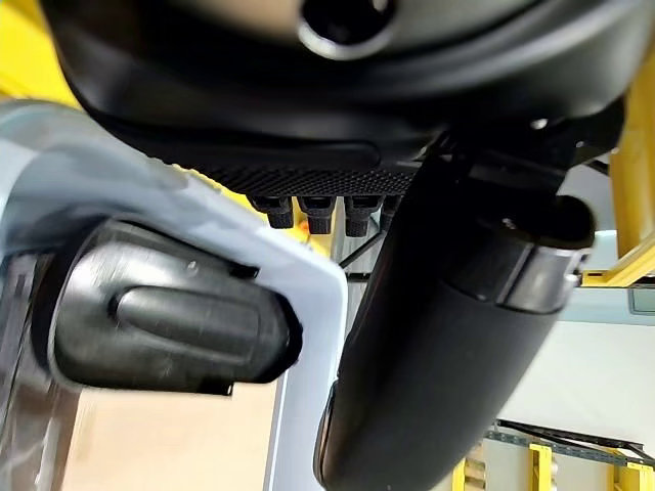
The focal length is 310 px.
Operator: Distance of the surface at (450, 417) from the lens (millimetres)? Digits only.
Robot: 72
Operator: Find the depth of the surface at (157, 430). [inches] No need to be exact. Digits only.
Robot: 12
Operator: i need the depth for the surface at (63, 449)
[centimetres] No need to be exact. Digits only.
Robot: 24
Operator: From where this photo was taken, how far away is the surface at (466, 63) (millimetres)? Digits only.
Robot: 45
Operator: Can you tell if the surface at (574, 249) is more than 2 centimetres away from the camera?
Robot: Yes
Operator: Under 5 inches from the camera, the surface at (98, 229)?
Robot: No
